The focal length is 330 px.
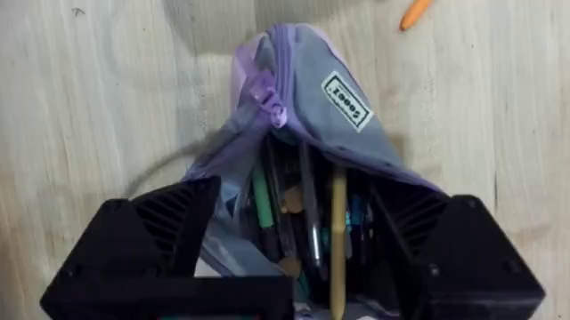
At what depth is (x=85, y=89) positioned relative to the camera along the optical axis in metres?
0.247

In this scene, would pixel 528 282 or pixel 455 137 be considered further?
pixel 455 137

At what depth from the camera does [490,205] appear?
0.270 meters

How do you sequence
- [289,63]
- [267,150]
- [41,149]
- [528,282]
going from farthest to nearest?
[41,149] > [267,150] > [289,63] > [528,282]

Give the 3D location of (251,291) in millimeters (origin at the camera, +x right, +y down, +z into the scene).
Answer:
(-12, 45, 108)

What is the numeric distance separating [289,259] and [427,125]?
151 mm

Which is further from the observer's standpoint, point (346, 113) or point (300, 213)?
point (300, 213)

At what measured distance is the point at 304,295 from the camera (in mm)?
244

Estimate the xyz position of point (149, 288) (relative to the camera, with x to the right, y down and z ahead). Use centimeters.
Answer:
(-4.9, 4.7, 11.5)

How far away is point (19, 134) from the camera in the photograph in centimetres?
24.8

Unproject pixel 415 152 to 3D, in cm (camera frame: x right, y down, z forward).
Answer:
(10.2, -0.2, 26.3)

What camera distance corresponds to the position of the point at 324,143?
195 mm

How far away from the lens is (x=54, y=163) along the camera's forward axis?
0.251 meters

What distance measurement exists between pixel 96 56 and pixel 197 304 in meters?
0.217

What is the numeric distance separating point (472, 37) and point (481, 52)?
14 millimetres

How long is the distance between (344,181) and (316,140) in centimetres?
5.1

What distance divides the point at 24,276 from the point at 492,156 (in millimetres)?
389

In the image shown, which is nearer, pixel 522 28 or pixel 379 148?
pixel 379 148

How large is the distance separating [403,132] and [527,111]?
0.104 m

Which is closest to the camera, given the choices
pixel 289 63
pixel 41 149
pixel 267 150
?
pixel 289 63

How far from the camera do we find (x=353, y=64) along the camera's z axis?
0.835 feet

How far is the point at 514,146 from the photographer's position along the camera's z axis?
10.49 inches

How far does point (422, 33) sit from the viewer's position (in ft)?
0.836
